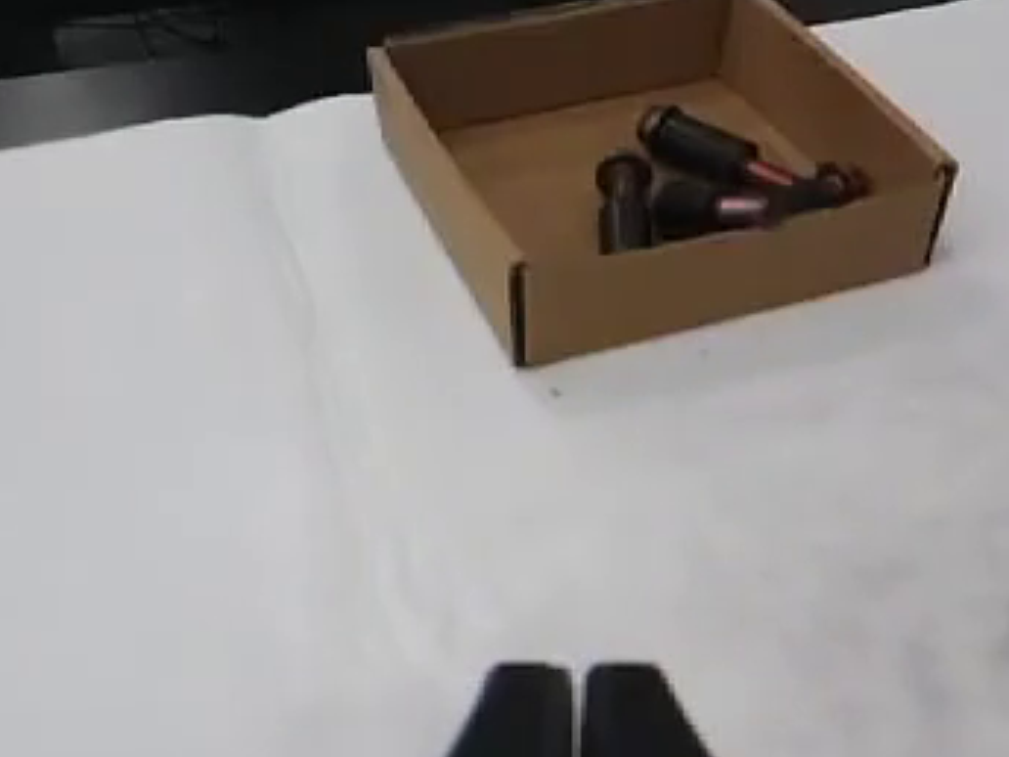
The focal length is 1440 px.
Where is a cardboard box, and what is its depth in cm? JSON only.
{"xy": [503, 112], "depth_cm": 56.0}
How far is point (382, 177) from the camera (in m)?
0.531
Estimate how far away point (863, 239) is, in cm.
46.1
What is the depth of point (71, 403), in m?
0.433
